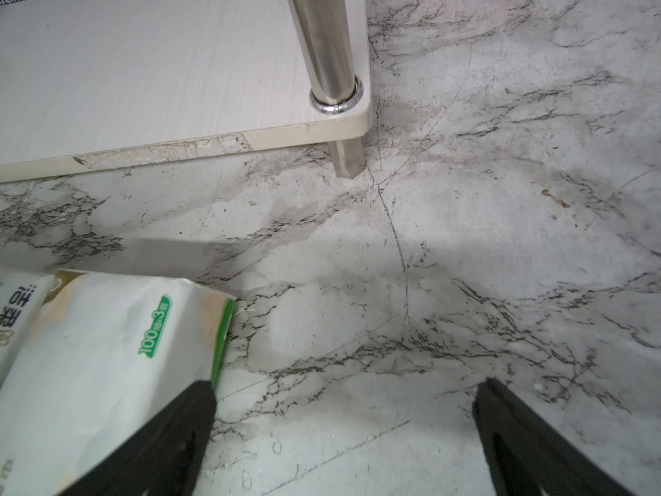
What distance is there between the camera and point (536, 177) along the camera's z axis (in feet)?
0.605

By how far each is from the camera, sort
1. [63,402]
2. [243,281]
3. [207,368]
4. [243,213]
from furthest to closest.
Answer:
[243,213] > [243,281] > [207,368] > [63,402]

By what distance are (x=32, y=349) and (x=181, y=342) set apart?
7.4cm

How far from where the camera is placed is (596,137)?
0.185 metres

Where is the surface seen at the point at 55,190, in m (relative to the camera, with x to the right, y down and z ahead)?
(-0.264, -0.052, 0.280)

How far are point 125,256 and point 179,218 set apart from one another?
0.050 m

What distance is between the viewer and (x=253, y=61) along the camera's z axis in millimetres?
185

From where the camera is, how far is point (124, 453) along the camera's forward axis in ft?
0.225

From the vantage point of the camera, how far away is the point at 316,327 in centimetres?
18.1

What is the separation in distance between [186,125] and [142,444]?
0.161m

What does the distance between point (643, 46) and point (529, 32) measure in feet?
0.270

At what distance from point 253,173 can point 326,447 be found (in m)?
0.191

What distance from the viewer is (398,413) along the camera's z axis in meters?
0.155

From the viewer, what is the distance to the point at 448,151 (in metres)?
0.206

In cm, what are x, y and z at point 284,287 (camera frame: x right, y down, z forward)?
(-3.1, 2.5, 19.5)

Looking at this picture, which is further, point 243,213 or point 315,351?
point 243,213

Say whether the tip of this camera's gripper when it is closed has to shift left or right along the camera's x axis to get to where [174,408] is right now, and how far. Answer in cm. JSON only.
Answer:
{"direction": "left", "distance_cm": 5.0}

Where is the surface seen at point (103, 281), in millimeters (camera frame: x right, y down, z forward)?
(-125, 17, 160)

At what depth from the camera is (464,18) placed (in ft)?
0.826

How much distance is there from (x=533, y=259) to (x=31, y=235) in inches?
16.08

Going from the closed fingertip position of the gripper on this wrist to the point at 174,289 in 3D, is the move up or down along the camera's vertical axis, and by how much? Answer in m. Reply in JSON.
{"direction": "up", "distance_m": 0.028}

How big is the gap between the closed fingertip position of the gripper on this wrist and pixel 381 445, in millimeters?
78

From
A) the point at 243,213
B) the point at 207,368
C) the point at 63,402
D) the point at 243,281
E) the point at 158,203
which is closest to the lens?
the point at 63,402

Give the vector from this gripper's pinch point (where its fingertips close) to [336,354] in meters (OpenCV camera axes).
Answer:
(-0.001, 0.013, 0.076)

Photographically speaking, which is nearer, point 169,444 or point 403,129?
point 169,444

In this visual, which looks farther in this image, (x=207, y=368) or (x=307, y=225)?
(x=307, y=225)

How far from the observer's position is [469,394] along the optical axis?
0.150 meters
